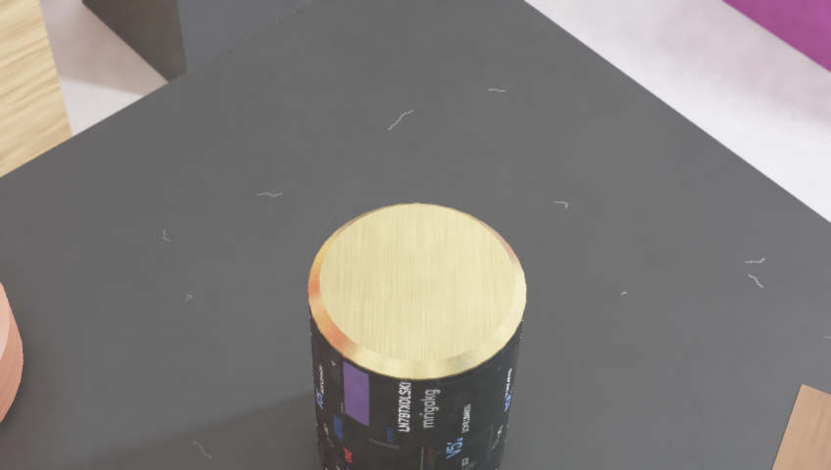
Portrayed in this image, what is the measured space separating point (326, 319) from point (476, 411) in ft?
0.206

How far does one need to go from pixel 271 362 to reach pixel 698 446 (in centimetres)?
17.7

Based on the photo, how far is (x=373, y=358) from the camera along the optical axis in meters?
0.441

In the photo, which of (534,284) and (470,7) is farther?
(470,7)

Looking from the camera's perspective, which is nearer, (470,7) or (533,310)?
(533,310)

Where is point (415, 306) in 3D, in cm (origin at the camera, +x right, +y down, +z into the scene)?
(0.0, 2.4, 45.3)

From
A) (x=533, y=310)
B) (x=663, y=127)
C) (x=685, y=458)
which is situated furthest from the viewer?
(x=663, y=127)

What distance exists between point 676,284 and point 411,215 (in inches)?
6.72

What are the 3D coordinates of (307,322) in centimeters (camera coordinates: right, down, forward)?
(-4.6, 3.7, 58.2)

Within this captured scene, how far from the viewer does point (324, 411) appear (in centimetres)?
49.0

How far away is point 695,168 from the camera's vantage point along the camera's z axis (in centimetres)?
64.2

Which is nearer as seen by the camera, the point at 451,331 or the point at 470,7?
the point at 451,331

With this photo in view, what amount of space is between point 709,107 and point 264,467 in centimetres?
141.8

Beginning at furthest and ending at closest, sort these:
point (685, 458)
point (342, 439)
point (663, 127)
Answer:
1. point (663, 127)
2. point (685, 458)
3. point (342, 439)

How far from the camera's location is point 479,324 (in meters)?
0.449

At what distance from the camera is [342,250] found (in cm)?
46.7

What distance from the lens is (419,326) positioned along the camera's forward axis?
44.8 cm

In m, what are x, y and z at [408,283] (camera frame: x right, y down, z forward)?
(-0.002, 0.016, 0.459)

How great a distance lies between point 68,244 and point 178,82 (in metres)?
0.109

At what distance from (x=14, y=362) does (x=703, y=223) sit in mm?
306

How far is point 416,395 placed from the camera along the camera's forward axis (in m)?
0.447

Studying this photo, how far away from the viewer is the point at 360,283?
0.458 metres

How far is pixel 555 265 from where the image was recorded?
0.604m
